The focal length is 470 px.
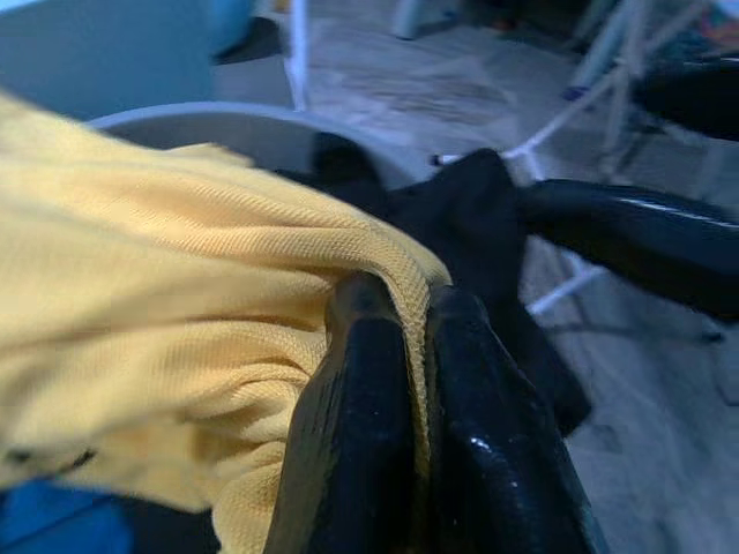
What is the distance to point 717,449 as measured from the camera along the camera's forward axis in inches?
36.83

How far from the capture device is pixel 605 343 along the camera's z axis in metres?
1.03

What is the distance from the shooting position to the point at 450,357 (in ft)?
0.22

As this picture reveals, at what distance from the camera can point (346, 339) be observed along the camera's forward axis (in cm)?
6.9

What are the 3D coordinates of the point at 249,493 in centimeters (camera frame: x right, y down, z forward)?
(-2.3, 4.0, 8.7)

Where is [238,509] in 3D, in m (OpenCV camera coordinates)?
(-0.025, 0.042, 0.086)

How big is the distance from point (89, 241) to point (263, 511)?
67 mm

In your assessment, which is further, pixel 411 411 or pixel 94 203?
pixel 94 203

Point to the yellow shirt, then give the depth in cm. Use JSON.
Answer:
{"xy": [150, 301], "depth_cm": 9.5}

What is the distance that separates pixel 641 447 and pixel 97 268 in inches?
41.57

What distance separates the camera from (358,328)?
71 millimetres

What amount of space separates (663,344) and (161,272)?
1213 millimetres

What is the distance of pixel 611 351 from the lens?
3.348 feet

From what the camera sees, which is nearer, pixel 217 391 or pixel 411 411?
pixel 411 411

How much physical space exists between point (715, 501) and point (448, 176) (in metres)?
0.99

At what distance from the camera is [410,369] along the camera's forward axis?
2.89 inches

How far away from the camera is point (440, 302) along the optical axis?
77mm
